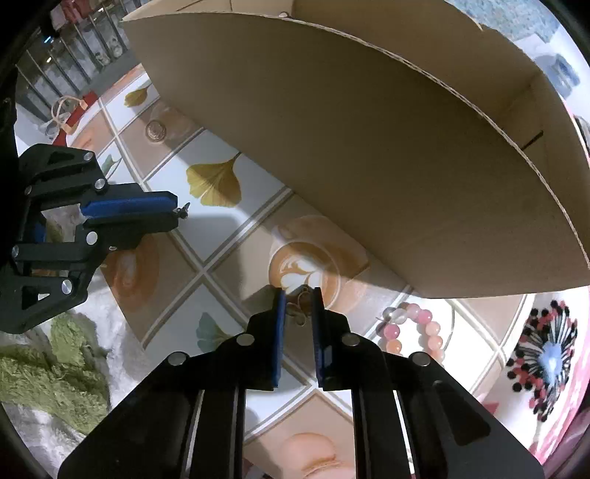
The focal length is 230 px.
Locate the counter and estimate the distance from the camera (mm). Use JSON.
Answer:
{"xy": [221, 235], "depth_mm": 153}

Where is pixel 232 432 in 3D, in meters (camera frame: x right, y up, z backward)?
(-0.017, -0.047, -0.039)

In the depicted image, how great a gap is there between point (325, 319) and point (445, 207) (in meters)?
0.066

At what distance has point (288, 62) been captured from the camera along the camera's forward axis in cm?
6.2

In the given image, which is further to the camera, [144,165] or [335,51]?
[144,165]

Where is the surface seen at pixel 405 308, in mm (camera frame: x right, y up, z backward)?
(70, -44, -138)

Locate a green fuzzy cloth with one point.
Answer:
(48, 372)

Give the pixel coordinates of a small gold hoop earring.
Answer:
(299, 307)

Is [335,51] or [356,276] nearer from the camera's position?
[335,51]

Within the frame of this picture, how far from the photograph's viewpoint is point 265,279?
14.6 cm

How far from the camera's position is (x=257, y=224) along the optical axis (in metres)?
0.155

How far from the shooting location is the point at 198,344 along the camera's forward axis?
13.5 centimetres

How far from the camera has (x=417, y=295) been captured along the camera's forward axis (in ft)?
0.460

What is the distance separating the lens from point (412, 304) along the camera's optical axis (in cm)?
13.9

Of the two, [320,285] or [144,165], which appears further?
[144,165]

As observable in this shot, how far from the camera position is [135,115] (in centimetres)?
18.8

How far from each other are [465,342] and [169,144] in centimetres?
30.9

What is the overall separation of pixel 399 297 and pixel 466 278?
5.8 cm

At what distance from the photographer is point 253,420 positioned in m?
0.120

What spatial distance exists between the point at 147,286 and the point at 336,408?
0.164 metres
